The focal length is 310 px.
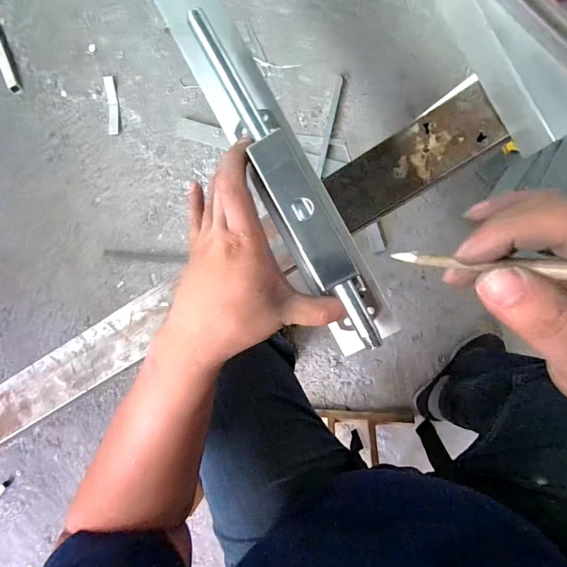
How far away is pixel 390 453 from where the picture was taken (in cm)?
83.5

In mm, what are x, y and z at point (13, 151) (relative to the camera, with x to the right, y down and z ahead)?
(-814, -399, 929)

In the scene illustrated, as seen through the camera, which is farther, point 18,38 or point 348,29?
point 18,38

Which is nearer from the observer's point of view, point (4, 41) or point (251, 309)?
point (251, 309)

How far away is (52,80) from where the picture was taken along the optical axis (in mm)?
948

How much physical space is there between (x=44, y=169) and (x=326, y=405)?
1.067 meters

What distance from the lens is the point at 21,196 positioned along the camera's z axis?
0.935 meters

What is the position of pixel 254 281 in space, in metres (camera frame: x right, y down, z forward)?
(-0.021, -0.002, 0.216)

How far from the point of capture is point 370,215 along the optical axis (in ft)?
1.296

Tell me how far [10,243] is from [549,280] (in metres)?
1.256

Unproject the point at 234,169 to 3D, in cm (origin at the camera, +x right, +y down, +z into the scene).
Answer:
(-3.4, -7.9, 21.4)

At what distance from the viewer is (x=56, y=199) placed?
914 mm

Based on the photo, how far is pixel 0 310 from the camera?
974mm

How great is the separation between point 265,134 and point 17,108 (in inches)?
46.10

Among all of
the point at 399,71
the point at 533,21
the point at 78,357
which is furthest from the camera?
the point at 399,71

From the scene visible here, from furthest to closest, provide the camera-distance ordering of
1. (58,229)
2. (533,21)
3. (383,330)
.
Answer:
(58,229) → (533,21) → (383,330)

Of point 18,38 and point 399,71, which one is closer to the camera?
point 399,71

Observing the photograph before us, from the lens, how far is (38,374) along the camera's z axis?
18.06 inches

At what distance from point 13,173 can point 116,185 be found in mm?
328

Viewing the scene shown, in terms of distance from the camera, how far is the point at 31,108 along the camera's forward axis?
3.109ft

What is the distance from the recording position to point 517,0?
1.000 feet

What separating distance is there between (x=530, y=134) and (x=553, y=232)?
319 mm

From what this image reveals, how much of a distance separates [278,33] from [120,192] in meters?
0.615
